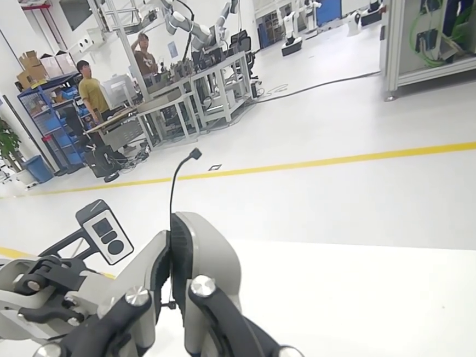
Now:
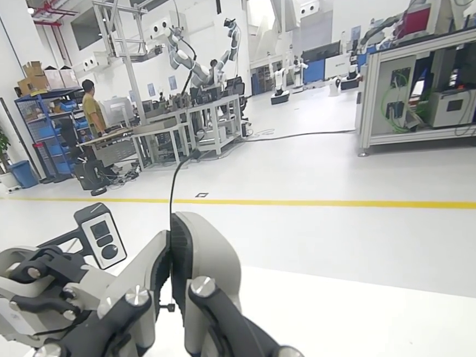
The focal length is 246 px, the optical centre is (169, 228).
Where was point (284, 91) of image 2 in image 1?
[296, 38]
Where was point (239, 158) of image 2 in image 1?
[251, 122]
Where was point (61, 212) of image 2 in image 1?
[78, 202]
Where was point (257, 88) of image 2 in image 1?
[266, 40]
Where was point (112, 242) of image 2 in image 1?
[117, 238]
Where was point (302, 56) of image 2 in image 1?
out of view
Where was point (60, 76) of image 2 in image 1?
[57, 63]
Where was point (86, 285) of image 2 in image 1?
[85, 292]
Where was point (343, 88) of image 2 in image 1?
[364, 23]
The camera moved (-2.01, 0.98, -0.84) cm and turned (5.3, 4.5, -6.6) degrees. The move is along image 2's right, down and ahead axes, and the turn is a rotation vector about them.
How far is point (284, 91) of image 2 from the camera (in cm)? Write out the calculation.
Same point in image 1: (296, 38)
Lens distortion: small
Without the rotation = (296, 38) rotated by (-5.3, -4.5, 6.6) degrees = (283, 91)
Disparity in x = 283 − 284 = -1 px, too small to triangulate
Depth ≈ 568.6 cm
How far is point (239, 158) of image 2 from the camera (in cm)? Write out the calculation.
Same point in image 1: (251, 122)
Lens distortion: small
Without the rotation = (251, 122) rotated by (-5.3, -4.5, 6.6) degrees = (237, 158)
Disparity in x = 237 − 239 = -2 px, too small to triangulate
Depth ≈ 348.0 cm
